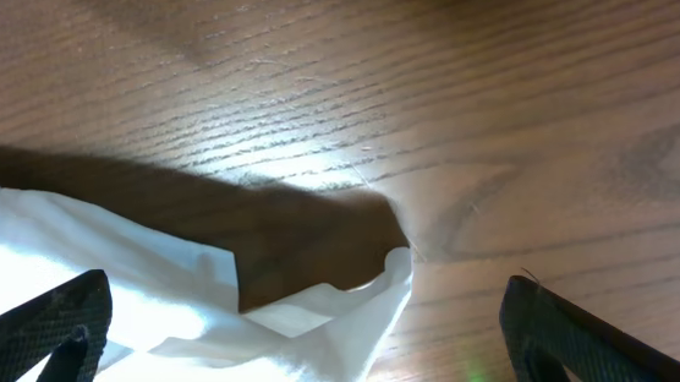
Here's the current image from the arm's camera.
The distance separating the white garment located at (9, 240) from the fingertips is 11.5 centimetres.
